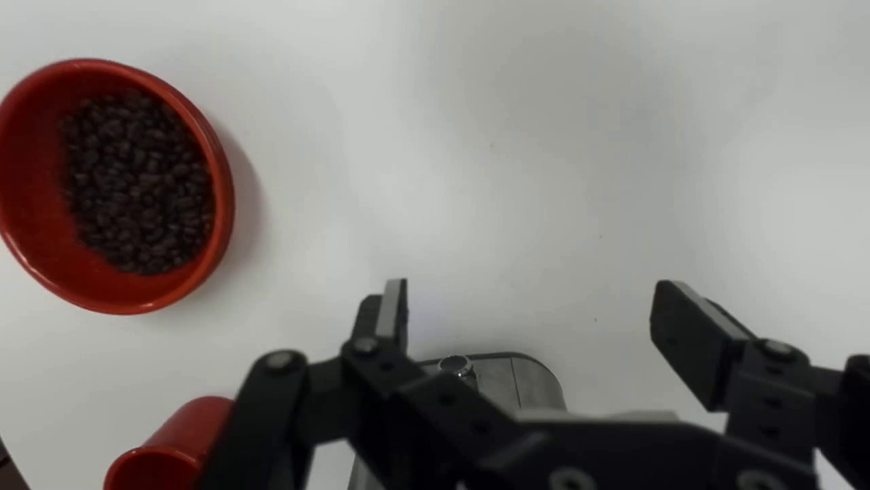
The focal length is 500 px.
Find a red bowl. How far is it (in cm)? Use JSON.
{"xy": [35, 205], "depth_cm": 35.9}
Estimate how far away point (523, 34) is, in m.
0.345
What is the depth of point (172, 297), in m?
0.344
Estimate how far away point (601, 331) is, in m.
0.391
